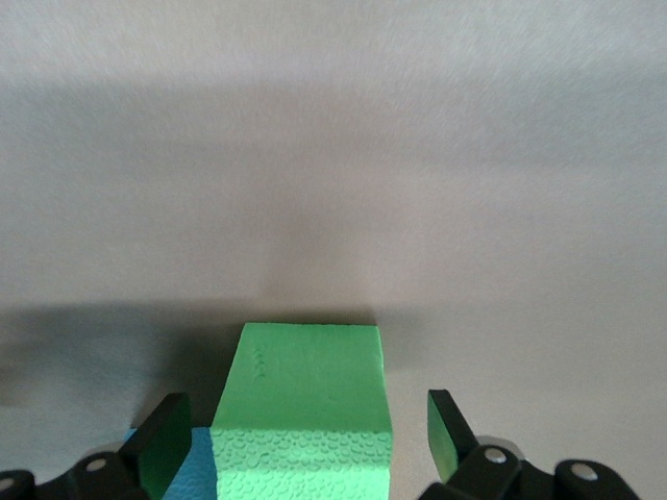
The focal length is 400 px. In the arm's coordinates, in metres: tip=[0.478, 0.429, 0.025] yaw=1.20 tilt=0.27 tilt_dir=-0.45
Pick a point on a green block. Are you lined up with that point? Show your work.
Green block: at (302, 426)
Where the gripper would land: (309, 398)
Error right in the image: about 0.002 m
Error up in the image: about 0.021 m, after correcting for the viewing angle (in raw pixels, the point is below the landing spot)
Image right, in the arm's axes = (cos(yaw), sin(yaw)) = (cos(1.20), sin(1.20)) = (0.362, 0.932)
Image up, in the arm's axes = (-sin(yaw), cos(yaw)) = (-0.932, 0.362)
Move = error right * image right + error up * image up = 0.002 * (0.362, 0.932) + 0.021 * (-0.932, 0.362) = (-0.019, 0.009) m
New position = tip + move = (0.478, 0.429) + (-0.019, 0.009) = (0.459, 0.438) m
Length of the move = sqrt((-0.019)^2 + 0.009^2) = 0.021 m
Lined up (within 0.02 m)? 0.021 >= 0.02, so no
